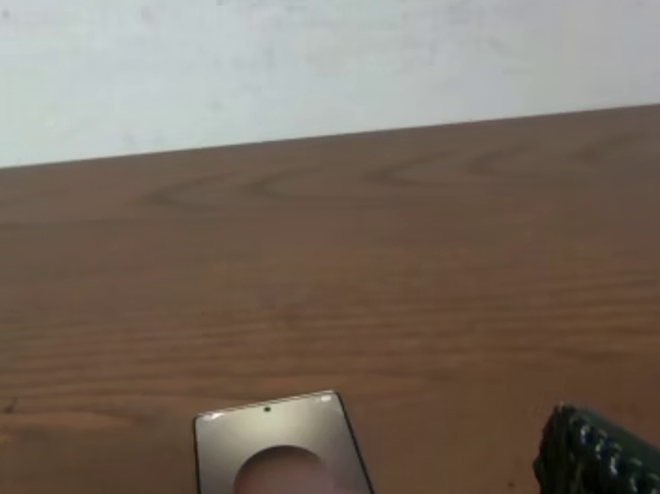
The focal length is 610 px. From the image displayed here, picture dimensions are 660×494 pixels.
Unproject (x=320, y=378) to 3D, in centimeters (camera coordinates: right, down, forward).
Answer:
(-0.6, 7.2, 34.2)

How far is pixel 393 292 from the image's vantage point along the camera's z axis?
40.7cm

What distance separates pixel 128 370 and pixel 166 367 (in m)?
0.021

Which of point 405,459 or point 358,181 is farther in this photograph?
point 358,181

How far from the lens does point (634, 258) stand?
0.444 metres

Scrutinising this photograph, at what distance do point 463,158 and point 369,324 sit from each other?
0.845 feet

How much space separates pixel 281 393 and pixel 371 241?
6.42 inches

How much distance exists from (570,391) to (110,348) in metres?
0.258

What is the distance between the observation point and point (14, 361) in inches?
13.62

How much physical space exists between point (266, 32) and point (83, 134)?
20.0 centimetres

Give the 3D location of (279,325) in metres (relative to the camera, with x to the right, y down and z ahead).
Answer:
(-0.032, 0.048, 0.378)

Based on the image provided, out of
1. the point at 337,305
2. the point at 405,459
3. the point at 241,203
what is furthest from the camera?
the point at 241,203

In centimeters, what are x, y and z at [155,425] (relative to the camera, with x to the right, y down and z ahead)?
(-9.1, 9.2, 31.1)

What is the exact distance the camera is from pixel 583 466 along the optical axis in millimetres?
93

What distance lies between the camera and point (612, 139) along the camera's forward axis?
24.07 inches

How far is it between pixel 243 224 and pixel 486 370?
21.8cm

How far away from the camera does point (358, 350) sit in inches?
14.23

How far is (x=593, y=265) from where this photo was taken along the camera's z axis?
0.434 meters

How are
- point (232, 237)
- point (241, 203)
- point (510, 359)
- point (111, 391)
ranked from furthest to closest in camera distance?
point (241, 203), point (232, 237), point (510, 359), point (111, 391)

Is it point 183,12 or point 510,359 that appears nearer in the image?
point 510,359

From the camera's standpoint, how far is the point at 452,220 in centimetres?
48.4

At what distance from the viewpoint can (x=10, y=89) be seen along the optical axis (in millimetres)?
529

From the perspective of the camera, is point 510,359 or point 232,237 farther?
point 232,237
